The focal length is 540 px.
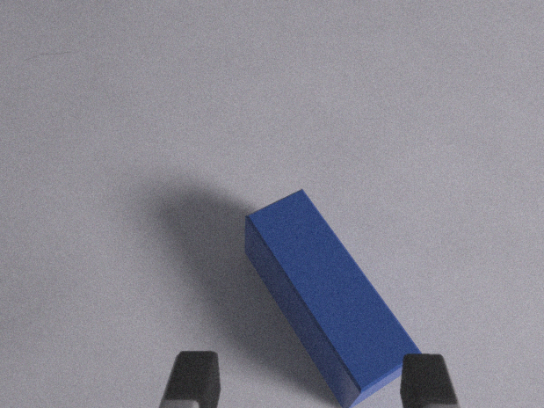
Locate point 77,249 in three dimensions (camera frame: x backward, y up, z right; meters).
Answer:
(-0.280, -0.023, -0.099)

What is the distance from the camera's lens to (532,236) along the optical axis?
0.296m

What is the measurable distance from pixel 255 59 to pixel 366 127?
0.287 feet

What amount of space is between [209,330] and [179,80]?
0.163 metres

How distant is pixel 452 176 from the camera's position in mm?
315

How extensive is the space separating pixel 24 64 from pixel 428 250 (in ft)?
0.880

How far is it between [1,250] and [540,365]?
0.891 feet

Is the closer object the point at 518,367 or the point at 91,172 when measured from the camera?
the point at 518,367

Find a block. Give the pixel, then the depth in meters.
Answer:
(326, 299), 0.230 meters

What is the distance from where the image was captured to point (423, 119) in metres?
0.337

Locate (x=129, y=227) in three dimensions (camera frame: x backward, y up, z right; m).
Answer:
(-0.288, -0.012, -0.074)

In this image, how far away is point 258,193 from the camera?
0.993ft

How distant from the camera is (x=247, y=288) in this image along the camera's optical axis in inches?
10.73

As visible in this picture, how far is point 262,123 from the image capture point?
1.078ft

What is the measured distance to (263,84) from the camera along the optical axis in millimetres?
345

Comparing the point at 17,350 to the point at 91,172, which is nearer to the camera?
the point at 17,350

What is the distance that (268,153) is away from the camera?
317 mm
